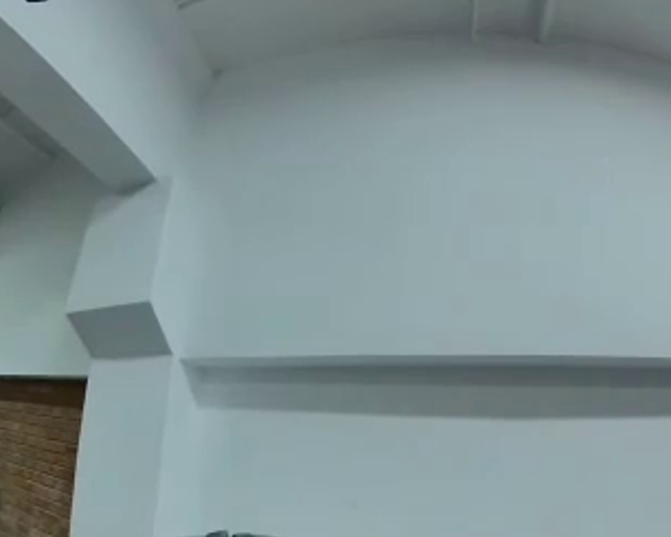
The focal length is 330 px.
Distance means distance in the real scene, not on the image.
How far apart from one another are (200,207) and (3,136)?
2048mm

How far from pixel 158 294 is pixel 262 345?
0.374 meters

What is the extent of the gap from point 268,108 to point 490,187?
39.89 inches

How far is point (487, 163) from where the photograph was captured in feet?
4.073

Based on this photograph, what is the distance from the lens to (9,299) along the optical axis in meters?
1.390

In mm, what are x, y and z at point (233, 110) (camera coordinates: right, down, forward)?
(-458, -811, 1631)

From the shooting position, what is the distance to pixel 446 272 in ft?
3.421

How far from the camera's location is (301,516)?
85.3 cm

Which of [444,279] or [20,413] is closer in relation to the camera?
[444,279]

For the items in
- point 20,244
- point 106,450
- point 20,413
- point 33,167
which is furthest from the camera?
point 33,167

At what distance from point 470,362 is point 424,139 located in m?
0.828

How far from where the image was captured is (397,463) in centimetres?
91.6

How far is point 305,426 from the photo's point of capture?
0.996 m

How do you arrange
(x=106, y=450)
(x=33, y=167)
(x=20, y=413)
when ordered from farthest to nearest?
(x=33, y=167), (x=20, y=413), (x=106, y=450)

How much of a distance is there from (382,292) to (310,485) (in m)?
0.641

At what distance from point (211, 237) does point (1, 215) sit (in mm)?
2238

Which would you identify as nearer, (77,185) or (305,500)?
(305,500)

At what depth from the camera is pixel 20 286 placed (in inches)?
55.80

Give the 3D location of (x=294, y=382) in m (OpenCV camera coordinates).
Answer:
(-0.125, 0.378, 1.073)

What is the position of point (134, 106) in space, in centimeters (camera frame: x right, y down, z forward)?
(-68.8, -66.0, 110.4)

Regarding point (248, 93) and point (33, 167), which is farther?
point (33, 167)

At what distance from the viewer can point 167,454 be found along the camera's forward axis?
2.755ft

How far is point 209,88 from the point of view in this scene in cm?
179.7
